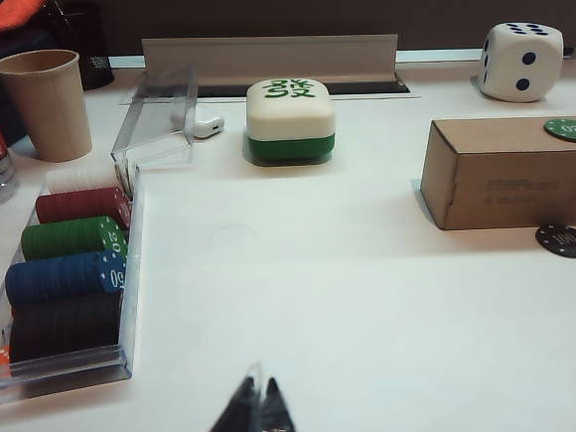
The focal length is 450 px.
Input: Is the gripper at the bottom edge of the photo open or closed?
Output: It appears closed.
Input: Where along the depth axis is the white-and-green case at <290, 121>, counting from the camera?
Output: approx. 416 mm
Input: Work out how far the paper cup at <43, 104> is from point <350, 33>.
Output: approx. 444 mm
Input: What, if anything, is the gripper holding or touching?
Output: The gripper does not appear to be holding or touching any object.
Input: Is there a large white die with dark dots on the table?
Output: Yes, there is.
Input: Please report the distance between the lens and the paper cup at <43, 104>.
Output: approx. 424 mm
